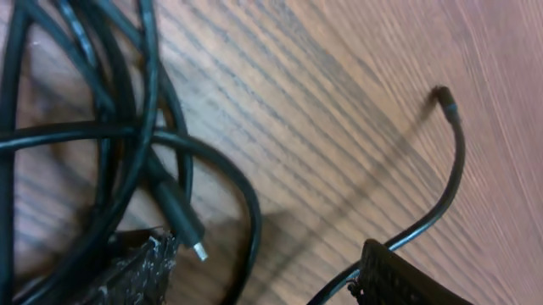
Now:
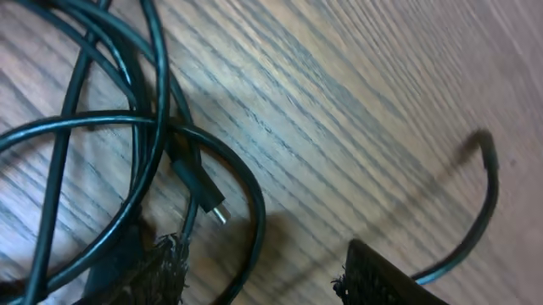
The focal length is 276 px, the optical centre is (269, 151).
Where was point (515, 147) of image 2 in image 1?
[462, 106]
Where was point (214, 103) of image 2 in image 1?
[200, 73]
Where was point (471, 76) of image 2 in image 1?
[431, 41]
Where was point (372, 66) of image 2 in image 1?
[352, 30]
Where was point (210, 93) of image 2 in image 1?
[195, 61]
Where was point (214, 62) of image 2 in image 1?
[195, 23]
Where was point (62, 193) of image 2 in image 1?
[21, 196]
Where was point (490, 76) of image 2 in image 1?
[445, 41]
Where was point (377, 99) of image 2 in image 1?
[358, 64]
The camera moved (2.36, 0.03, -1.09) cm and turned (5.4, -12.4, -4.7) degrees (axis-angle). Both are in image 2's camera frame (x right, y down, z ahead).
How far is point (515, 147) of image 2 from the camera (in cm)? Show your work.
Match in image 1: (462, 106)
Lens distortion: small
Corrected for the turn = (462, 106) rotated by (-5.4, 12.4, 4.7) degrees = (569, 148)
Parallax in x = 569 - 515 = 54 px
Pixels from centre = 569 - 269 = 300 px
Depth = (focal length * move right - pixels from centre * move ahead) / parallax = (276 * 2.36 - 300 * (-1.09)) / 54 = (651.36 - (-327)) / 54 = 978.36 / 54 = 18.1 cm
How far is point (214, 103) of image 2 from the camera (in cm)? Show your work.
Match in image 1: (200, 73)
Lens distortion: small
Corrected for the turn = (200, 73) rotated by (-5.4, 12.4, 4.7) degrees = (267, 99)
Parallax in x = 267 - 214 = 53 px
Pixels from centre = 267 - 269 = -2 px
Depth = (focal length * move right - pixels from centre * move ahead) / parallax = (276 * 2.36 - (-2) * (-1.09)) / 53 = (651.36 - 2.18) / 53 = 649.18 / 53 = 12.2 cm
